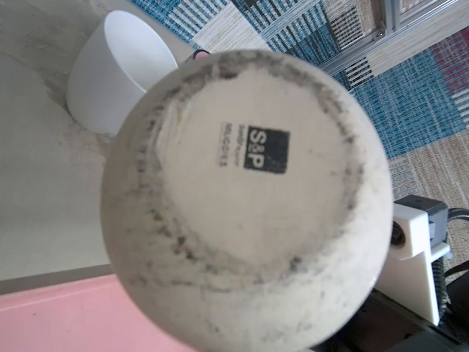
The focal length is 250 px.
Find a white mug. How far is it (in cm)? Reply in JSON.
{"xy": [106, 77], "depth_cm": 21.8}
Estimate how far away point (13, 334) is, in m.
0.18
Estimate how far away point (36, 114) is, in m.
0.24
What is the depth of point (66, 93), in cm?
25.4
